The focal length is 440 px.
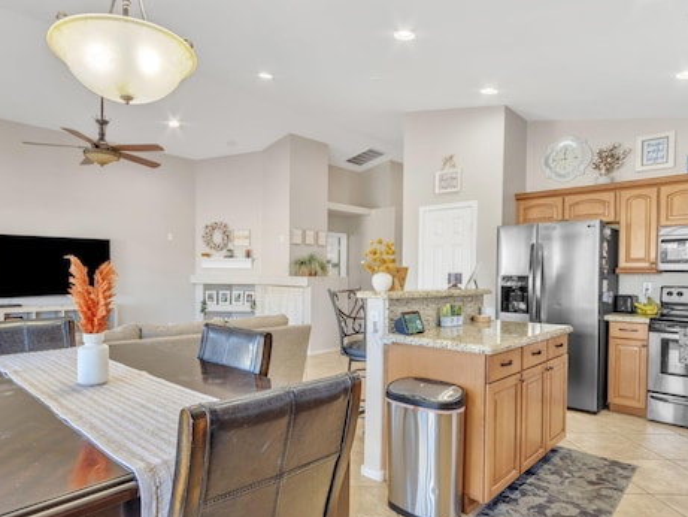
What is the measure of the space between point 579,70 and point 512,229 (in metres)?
1.45

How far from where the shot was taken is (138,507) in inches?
34.4

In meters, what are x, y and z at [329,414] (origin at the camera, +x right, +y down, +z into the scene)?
(-0.04, 0.36, 0.99)

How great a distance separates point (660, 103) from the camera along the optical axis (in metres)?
4.39

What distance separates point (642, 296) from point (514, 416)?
2.89 meters

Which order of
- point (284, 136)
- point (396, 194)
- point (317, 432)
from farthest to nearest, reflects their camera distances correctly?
point (396, 194) > point (284, 136) > point (317, 432)

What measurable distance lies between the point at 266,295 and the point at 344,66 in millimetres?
3956

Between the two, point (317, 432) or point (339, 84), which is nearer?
point (317, 432)

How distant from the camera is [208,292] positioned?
7.54 m

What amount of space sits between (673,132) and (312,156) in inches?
179

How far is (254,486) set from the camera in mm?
862

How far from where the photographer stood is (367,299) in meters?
2.74

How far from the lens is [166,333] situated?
3.45m

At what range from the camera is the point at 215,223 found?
7578 millimetres

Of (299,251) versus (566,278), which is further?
(299,251)

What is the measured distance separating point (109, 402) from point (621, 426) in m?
4.11

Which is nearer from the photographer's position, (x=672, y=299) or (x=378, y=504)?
(x=378, y=504)

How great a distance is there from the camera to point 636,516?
7.96ft

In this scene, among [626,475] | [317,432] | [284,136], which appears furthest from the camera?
[284,136]

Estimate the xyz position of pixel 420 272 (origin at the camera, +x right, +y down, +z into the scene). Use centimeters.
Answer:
(89, 18, 541)

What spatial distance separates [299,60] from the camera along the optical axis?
14.2ft

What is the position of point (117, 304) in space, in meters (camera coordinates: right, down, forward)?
(-3.54, 0.71, 6.48)

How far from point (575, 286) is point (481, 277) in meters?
0.96
